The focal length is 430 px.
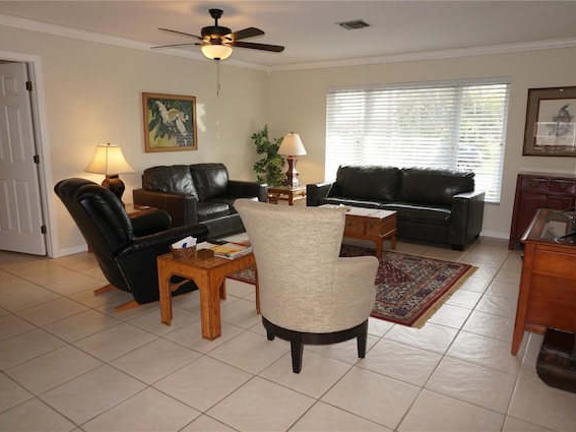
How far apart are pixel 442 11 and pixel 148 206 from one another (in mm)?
3747

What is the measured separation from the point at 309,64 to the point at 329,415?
5.82 m

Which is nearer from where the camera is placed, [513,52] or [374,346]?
[374,346]

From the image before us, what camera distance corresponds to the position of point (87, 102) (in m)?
4.92

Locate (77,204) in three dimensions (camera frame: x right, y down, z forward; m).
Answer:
(-1.41, -0.07, 2.91)

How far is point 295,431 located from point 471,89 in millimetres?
5132

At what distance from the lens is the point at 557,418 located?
7.06 ft

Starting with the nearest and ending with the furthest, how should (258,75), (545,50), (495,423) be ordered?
(495,423) → (545,50) → (258,75)

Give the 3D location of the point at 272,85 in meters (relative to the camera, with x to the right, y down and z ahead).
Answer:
(-0.26, -2.23, 7.44)

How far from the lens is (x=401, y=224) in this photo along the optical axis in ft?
17.5

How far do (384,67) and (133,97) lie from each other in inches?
138

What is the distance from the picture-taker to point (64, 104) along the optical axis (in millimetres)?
4710

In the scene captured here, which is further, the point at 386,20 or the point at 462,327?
the point at 386,20

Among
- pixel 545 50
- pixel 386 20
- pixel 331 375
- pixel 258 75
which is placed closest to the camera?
pixel 331 375

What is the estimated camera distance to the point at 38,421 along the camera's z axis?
83.9 inches

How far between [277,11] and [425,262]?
289cm

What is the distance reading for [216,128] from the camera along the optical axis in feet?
21.7

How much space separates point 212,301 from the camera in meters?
2.91

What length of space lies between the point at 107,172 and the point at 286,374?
320 cm

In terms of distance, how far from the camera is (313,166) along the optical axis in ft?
23.8

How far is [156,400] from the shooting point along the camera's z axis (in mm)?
2290

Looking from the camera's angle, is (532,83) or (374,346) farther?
(532,83)

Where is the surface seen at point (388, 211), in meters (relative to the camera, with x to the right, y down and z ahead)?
(1.18, -0.05, 5.10)
